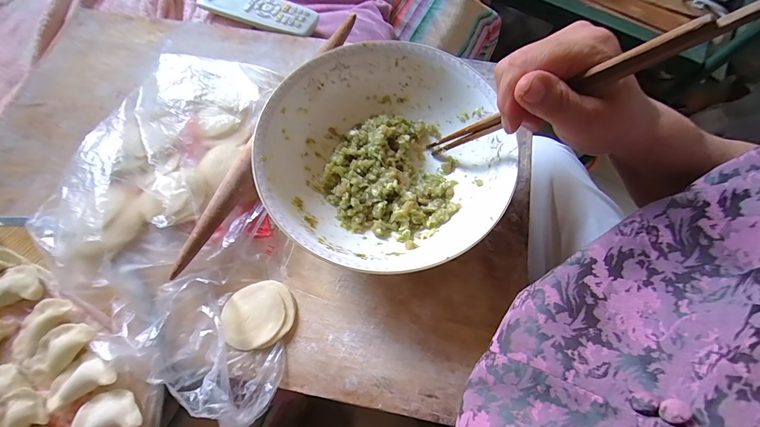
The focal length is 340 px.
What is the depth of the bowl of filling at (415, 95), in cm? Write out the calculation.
Opposite edges: (252, 156), (518, 156)
Real span ≈ 25.4 cm
Apparent span = 518 - 252 = 266 px
Depth = focal length · real span / apparent span = 340 · 25.4 / 266 = 32.5 cm
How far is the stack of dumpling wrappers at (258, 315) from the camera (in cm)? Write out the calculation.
Opposite edges: (220, 314), (296, 314)
Real span ≈ 6.7 cm
Apparent span = 296 - 220 = 76 px
Depth = focal length · real span / apparent span = 340 · 6.7 / 76 = 30.0 cm
